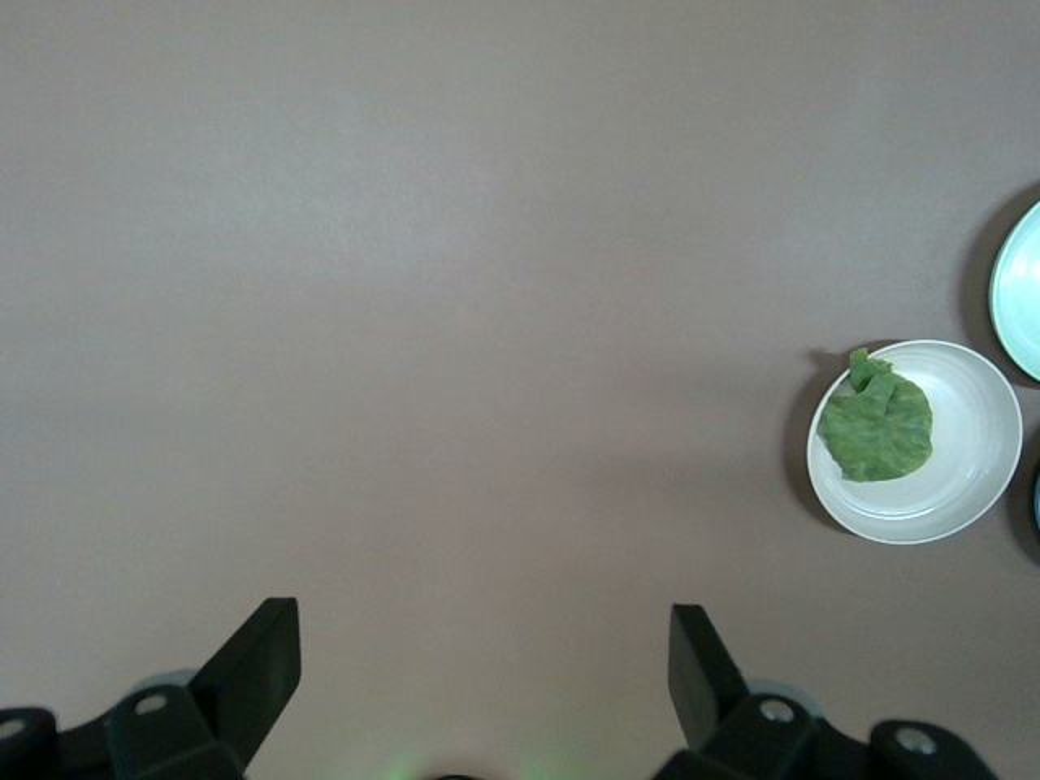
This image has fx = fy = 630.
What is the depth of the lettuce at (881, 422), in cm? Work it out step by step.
Real size ≈ 10.6 cm
Edges: (854, 480), (902, 379)
Size in the image = √((902 − 854)² + (480 − 379)²) = 112 px
Depth = focal length × real size / size in the image = 630 × 10.6 / 112 = 59.6 cm
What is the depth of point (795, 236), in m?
0.579
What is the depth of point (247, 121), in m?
0.575
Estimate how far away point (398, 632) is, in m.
0.667
